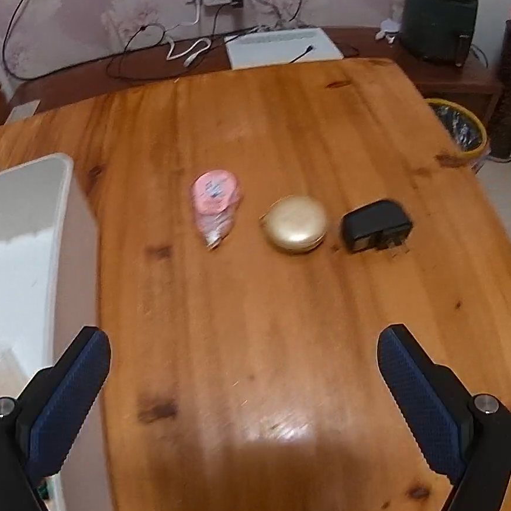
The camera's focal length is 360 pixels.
Q1. Moving from the black plug adapter to the gold round compact, does the horizontal pixel coordinate increase?
(a) yes
(b) no
A1. (b) no

Q2. Panning a tight window horizontally from the gold round compact toward the black plug adapter: is that a pan to the right or left?
(a) left
(b) right
A2. (b) right

